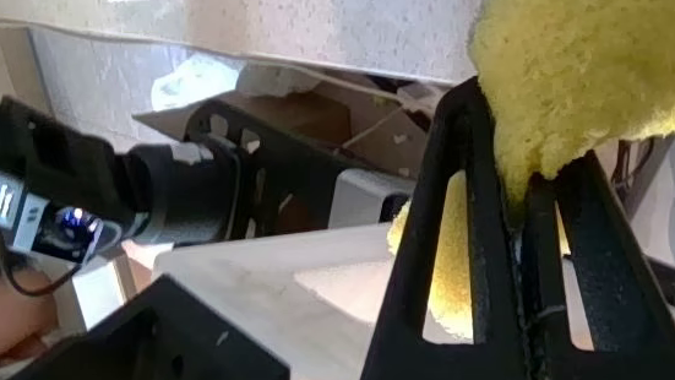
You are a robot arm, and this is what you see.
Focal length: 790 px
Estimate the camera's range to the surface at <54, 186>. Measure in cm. 57.1 centimetres
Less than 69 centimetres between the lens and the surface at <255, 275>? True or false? true
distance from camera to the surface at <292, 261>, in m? 0.402 metres
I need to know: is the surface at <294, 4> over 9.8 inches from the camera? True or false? true
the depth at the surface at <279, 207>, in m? 0.685 metres
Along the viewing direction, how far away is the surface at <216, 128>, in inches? 29.4 inches
